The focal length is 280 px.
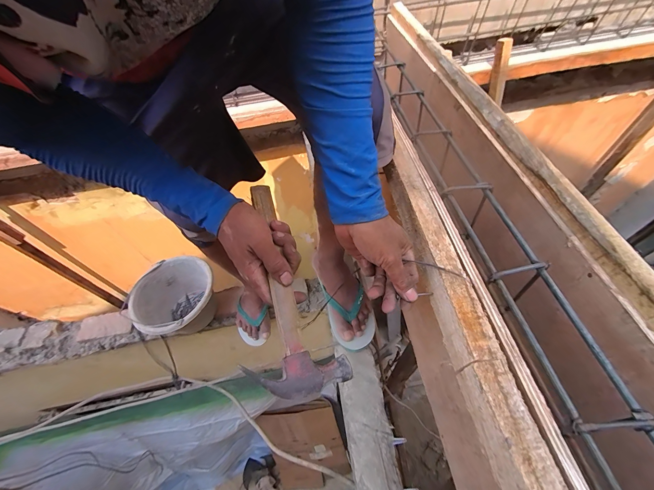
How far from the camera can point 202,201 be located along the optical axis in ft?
1.10

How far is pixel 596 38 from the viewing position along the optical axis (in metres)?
1.29

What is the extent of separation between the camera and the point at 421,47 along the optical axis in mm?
759

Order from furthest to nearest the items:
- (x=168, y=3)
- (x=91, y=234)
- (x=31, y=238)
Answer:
(x=91, y=234) > (x=31, y=238) > (x=168, y=3)

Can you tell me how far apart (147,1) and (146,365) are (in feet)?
6.06

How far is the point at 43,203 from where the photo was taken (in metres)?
1.50

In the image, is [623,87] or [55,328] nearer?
[55,328]

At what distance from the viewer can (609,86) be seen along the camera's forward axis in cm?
152.9

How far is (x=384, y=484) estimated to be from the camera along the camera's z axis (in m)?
0.52

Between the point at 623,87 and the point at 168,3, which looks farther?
the point at 623,87

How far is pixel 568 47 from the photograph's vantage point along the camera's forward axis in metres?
1.24

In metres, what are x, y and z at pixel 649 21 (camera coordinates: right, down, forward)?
(1.500, -1.041, 1.306)

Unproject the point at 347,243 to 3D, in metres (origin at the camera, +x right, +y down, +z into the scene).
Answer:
(0.026, -0.002, 0.356)

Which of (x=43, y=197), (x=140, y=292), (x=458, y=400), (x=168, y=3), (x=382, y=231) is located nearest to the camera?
(x=168, y=3)

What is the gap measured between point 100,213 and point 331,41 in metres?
1.85

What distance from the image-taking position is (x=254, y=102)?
116.7 cm

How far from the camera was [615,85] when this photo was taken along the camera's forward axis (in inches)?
60.12

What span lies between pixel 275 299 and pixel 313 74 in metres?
0.25

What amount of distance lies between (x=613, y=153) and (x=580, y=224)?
2202mm

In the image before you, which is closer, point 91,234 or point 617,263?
point 617,263

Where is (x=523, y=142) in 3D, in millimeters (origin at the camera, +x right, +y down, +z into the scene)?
(332, -173, 475)

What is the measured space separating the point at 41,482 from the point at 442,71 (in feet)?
8.55

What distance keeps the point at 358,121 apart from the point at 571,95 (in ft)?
6.45
